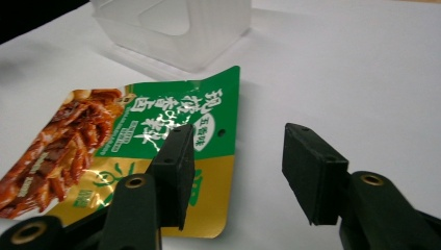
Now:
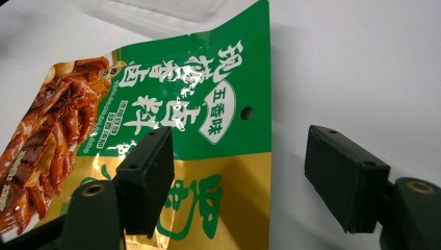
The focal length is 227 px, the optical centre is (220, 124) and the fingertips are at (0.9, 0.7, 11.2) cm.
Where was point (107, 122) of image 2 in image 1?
[121, 134]
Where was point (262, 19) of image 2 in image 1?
[235, 77]
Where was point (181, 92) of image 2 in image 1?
[178, 118]
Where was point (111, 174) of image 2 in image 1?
[123, 169]
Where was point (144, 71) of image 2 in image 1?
[150, 102]
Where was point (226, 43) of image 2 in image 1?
[211, 89]
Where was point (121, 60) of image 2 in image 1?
[132, 93]
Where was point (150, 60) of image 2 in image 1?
[155, 95]
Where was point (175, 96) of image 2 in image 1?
[173, 120]
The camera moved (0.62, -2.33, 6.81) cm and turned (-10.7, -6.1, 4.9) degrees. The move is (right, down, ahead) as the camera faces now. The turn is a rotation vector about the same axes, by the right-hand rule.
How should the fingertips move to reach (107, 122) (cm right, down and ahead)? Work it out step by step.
Same point in image 1: (121, 134)
Lens distortion: small
Without the rotation = (121, 134) rotated by (10.7, 6.1, -4.9) degrees = (148, 99)
Parallax in x = 148 − 107 = 41 px
Pixels from centre = 148 − 220 = -72 px
Depth = (focal length × move right − pixels from centre × move ahead) / parallax = (227 × 0.62 − (-72) × 6.81) / 41 = (140.74 − (-490.32)) / 41 = 631.06 / 41 = 15.4 cm
Right of the camera = (x − centre x) × depth / focal length = (107 − 220) × 15.4 / 227 = -7.7 cm
Down from the camera = (y − centre y) × depth / focal length = (122 − 124) × 15.4 / 227 = -0.1 cm
Offset = (right, down, depth) − fingertips = (-7.7, -0.1, 15.4) − (0.9, 0.7, 11.2) = (-8.6, -0.8, 4.2) cm
Between the fingers? no
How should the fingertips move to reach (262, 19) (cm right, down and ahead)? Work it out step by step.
Same point in image 1: (235, 77)
Lens distortion: small
Without the rotation = (235, 77) rotated by (10.7, 6.1, -4.9) degrees = (255, 27)
Parallax in y = 27 − 19 = 8 px, too small to triangulate
Depth by eye ≈ 14.0 cm
Right of the camera = (x − centre x) × depth / focal length = (262 − 220) × 14.0 / 227 = 2.6 cm
Down from the camera = (y − centre y) × depth / focal length = (19 − 124) × 14.0 / 227 = -6.5 cm
Offset = (right, down, depth) − fingertips = (2.6, -6.5, 14.0) − (0.9, 0.7, 11.2) = (1.7, -7.2, 2.8) cm
Between the fingers? no
